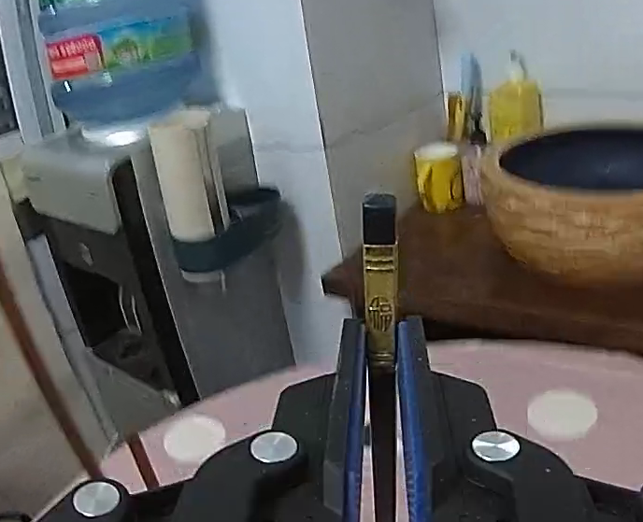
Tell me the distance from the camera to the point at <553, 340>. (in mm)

682mm.

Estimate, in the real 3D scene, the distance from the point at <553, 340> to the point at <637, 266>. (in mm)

141mm.

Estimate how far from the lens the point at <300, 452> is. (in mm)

81mm.

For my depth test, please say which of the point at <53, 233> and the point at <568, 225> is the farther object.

The point at <53, 233>.

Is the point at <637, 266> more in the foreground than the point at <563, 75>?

Yes.

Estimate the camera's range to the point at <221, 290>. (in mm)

888mm.

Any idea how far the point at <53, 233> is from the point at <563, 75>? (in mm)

976mm.

